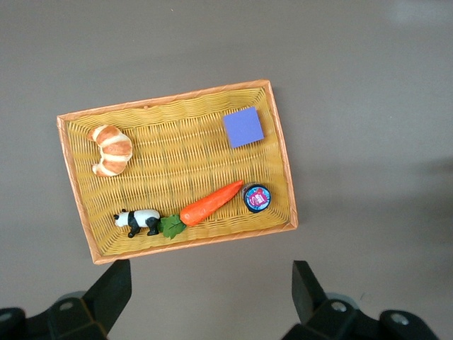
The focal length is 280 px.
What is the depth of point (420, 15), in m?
0.558
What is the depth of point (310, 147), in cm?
57.1
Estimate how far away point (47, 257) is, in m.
0.572
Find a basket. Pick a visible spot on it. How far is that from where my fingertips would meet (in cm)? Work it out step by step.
Where the fingertips would meet: pixel (211, 276), depth ~ 16.4 cm
Basket: pixel (182, 159), depth ~ 56.0 cm
Ahead = object depth - fingertip depth = 56.0 - 16.4 = 39.6 cm
Right of the fingertips ~ -8.3 cm
Down from the fingertips ~ -8.9 cm
Total distance = sqrt(ahead**2 + right**2 + down**2) = sqrt(39.6**2 + (-8.3)**2 + (-8.9)**2) = 41.4 cm
